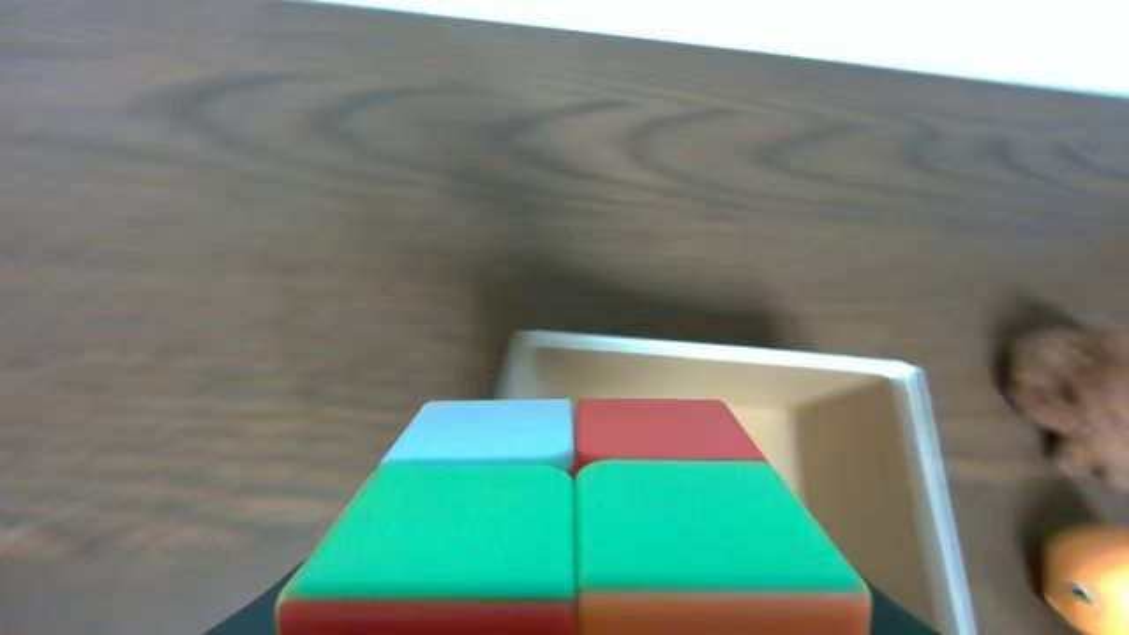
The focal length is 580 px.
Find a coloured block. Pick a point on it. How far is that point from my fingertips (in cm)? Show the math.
Where the fingertips would meet: pixel (562, 521), depth ≈ 9.5 cm
Coloured block: pixel (628, 429), depth ≈ 8.5 cm
Ahead = object depth − fingertip depth = 8.5 − 9.5 = -1.0 cm
Right of the fingertips ≈ 1.0 cm
Down from the fingertips ≈ -1.7 cm
Distance = √(ahead² + right² + down²) = √((-1.0)² + 1.0² + (-1.7)²) = 2.2 cm
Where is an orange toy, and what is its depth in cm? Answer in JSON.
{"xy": [1087, 549], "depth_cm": 32.0}
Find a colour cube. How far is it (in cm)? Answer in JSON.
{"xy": [672, 544], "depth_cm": 5.9}
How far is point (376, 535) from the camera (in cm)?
6.2
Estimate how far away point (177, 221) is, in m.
0.32
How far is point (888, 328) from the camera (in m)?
0.39
